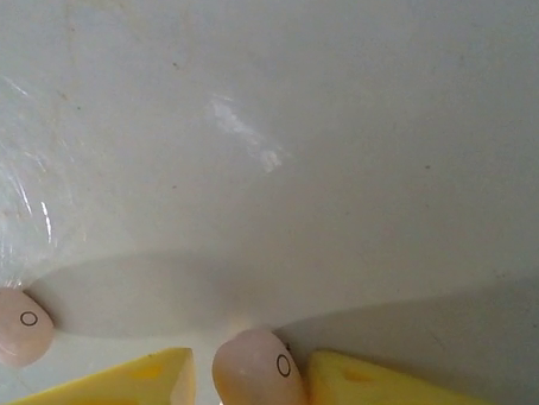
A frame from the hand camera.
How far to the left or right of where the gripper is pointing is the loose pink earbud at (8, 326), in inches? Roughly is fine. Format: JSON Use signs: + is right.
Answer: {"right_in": -2}
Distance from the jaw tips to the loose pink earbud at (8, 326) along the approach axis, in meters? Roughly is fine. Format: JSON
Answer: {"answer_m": 0.02}
